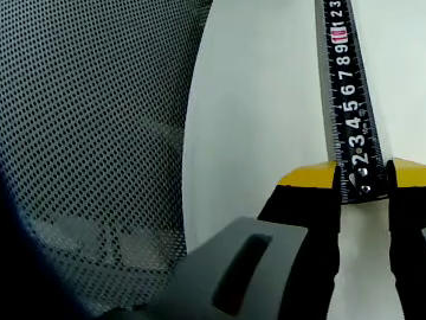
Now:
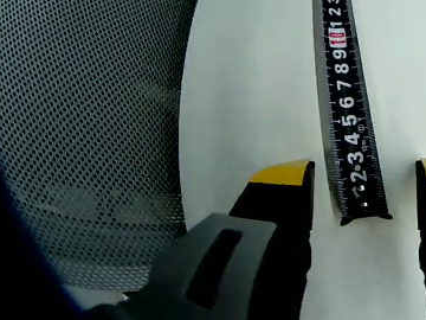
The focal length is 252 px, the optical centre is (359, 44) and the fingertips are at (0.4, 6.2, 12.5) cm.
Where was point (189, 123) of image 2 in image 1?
[195, 153]
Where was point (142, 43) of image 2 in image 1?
[145, 80]
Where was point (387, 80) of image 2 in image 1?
[395, 114]
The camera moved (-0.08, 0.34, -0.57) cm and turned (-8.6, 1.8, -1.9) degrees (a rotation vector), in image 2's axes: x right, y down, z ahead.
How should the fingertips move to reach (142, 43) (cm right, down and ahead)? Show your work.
Match in image 1: (145, 80)
Lens distortion: large, but it has little effect on this depth
With the camera's turn undone = (145, 80) rotated by (8.6, -1.8, 1.9) degrees = (132, 35)
Disparity in x = 132 - 142 = -10 px
Pixels from centre = 132 - 359 = -227 px
Depth = (focal length * move right - pixels from centre * move ahead) / disparity = (252 * (-0.08) - (-227) * (-0.57)) / (-10) = (-20.16 - 129.39) / (-10) = -149.55 / (-10) = 15.0 cm
Right of the camera ≈ -17.9 cm
Down from the camera ≈ -0.1 cm
Offset = (right, down, depth) - fingertips = (-17.9, -0.1, 15.0) - (0.4, 6.2, 12.5) = (-18.3, -6.3, 2.5) cm
Between the fingers? no
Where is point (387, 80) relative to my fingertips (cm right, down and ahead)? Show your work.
Match in image 1: (395, 114)
Lens distortion: small
With the camera's turn undone = (395, 114) rotated by (8.6, -1.8, 1.9) degrees = (384, 75)
Disparity in y = 75 - 80 = -5 px, too small to triangulate
Depth ≈ 15.4 cm
Right of the camera = (x - centre x) * depth / focal length = (387 - 359) * 15.4 / 252 = 1.7 cm
Down from the camera = (y - centre y) * depth / focal length = (80 - 44) * 15.4 / 252 = 2.2 cm
Offset = (right, down, depth) - fingertips = (1.7, 2.2, 15.4) - (0.4, 6.2, 12.5) = (1.3, -4.0, 2.9) cm
Between the fingers? no
